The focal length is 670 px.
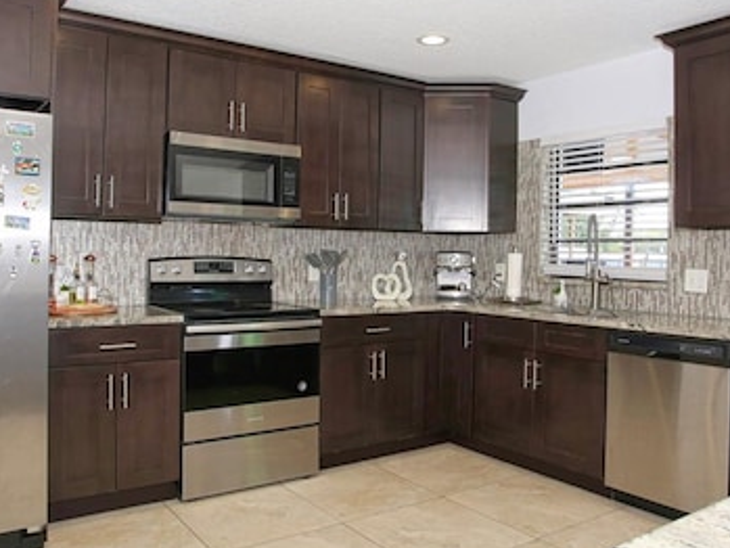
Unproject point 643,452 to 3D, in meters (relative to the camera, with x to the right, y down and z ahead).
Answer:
(1.35, 0.86, 3.31)

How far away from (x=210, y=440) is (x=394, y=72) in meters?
2.55

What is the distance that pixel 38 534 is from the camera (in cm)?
285

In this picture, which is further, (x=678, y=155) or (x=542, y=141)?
(x=542, y=141)

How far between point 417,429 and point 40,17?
3.06 m

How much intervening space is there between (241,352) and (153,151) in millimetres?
1172

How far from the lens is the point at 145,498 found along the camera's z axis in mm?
3360

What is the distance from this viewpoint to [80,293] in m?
3.63

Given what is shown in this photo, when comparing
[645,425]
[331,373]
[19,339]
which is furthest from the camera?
[331,373]

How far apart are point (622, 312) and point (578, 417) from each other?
73 centimetres

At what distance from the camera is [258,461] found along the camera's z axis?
360 cm

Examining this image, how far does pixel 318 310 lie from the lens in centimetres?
381

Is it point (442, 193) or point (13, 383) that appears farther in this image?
point (442, 193)

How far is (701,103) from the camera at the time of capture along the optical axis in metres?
3.40

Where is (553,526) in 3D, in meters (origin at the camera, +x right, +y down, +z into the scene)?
(0.87, 1.17, 3.18)

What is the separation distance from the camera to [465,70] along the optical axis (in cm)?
431

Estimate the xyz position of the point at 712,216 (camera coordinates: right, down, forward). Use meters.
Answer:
(1.73, -0.29, 3.36)

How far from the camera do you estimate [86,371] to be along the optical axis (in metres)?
3.13

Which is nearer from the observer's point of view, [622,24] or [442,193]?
[622,24]

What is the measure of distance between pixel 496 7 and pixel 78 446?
2.84 m

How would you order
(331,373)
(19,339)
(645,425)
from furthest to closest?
1. (331,373)
2. (645,425)
3. (19,339)

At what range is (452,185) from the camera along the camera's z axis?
181 inches

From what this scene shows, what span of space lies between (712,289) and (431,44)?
203 centimetres
